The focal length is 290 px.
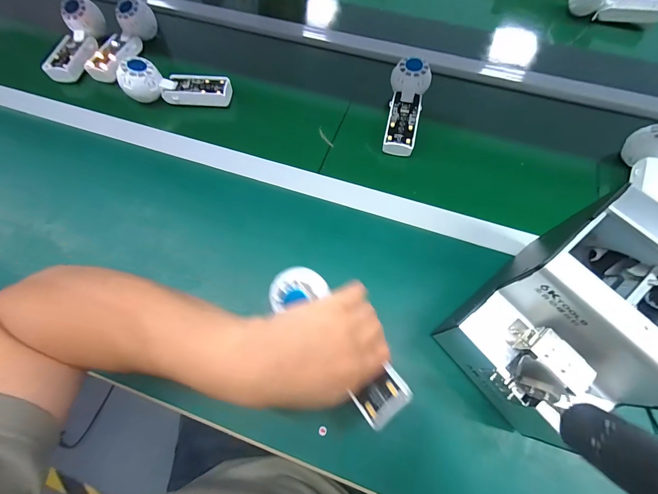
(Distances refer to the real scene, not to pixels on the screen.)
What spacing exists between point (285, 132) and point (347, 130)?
154 mm

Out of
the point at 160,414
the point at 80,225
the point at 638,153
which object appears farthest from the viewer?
the point at 160,414

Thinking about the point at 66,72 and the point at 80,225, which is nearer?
the point at 80,225

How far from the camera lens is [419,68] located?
45.3 cm

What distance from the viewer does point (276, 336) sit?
0.207m

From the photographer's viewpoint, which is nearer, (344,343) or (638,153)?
(344,343)

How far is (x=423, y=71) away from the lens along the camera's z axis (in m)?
0.456

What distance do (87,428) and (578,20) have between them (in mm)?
1615

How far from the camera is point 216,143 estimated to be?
534 mm

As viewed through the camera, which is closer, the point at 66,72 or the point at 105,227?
the point at 105,227

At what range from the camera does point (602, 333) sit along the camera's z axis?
8.37 inches

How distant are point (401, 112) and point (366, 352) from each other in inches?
14.56

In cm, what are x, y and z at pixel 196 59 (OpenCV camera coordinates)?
(-36.9, -52.5, 80.9)

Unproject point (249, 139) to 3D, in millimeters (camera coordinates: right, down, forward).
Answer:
(-148, -200, 540)

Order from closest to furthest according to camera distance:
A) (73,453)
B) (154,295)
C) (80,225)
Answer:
(154,295)
(80,225)
(73,453)

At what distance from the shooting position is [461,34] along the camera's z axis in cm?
71.4

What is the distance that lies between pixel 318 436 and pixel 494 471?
0.176m

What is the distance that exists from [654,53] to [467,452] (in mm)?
896

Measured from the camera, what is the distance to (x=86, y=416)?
2.812 feet

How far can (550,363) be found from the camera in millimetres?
228

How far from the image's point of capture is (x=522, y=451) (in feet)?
0.958

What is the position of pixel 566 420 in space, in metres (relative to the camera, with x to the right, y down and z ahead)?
(0.154, 0.112, 0.187)

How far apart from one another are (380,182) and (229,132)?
29.3cm
